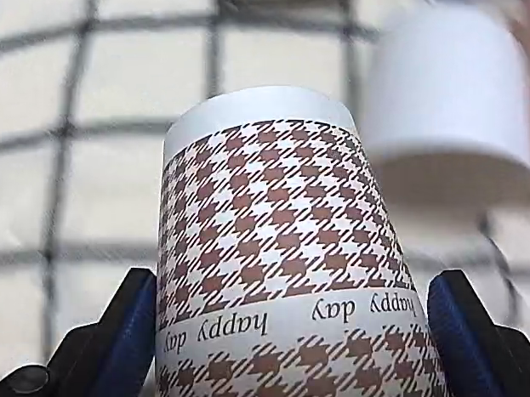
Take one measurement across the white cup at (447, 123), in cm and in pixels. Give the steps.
Physical size ≈ 7.6 cm
Endpoints: (434, 4), (458, 211)
Apparent size = √((458 − 434)² + (211 − 4)²) = 208 px
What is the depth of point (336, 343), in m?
0.08
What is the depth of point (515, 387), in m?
0.07
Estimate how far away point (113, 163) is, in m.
0.20
